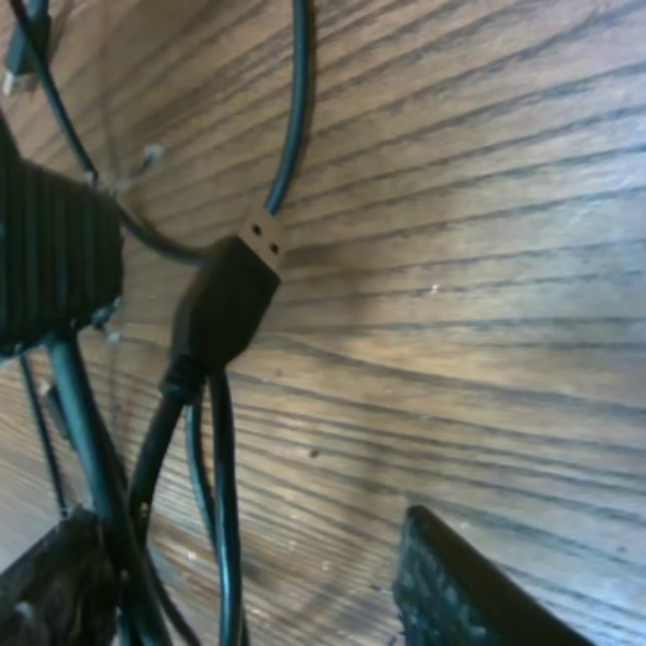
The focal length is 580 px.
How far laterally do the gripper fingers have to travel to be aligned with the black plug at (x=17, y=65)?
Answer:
Left: 105 mm.
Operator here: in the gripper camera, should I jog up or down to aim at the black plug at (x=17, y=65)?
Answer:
Up.
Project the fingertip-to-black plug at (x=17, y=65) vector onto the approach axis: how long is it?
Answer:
190 mm.
